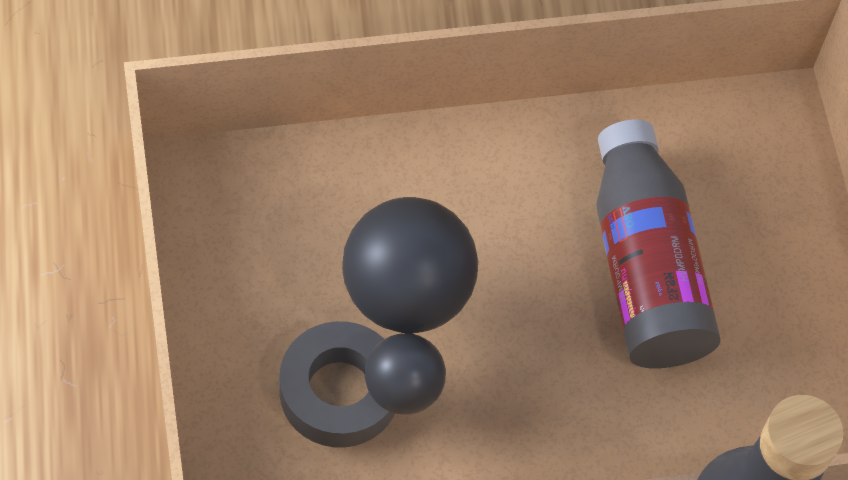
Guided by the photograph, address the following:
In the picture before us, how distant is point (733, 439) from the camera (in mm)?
1123

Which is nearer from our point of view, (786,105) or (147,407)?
(147,407)

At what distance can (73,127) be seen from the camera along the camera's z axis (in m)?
1.185

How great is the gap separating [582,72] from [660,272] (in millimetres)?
136

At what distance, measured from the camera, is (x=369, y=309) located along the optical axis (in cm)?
107.2

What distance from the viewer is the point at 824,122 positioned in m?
1.211

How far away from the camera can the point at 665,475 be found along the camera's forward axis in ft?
3.648

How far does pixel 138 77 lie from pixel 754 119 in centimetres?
33.6

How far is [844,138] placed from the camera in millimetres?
1187

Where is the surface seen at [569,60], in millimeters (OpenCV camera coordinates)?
(77, -95, 1177)

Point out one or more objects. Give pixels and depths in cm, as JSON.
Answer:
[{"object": "ball", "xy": [410, 265], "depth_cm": 105.6}]

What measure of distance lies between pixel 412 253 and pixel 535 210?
137mm

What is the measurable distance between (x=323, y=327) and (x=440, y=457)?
0.288 ft

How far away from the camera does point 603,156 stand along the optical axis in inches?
45.81

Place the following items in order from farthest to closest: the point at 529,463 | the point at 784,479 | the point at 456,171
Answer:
the point at 456,171, the point at 529,463, the point at 784,479

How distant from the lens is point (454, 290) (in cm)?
106.6

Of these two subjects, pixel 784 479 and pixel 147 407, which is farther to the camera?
pixel 147 407

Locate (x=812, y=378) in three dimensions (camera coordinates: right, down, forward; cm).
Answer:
(20.0, 7.1, 114.1)
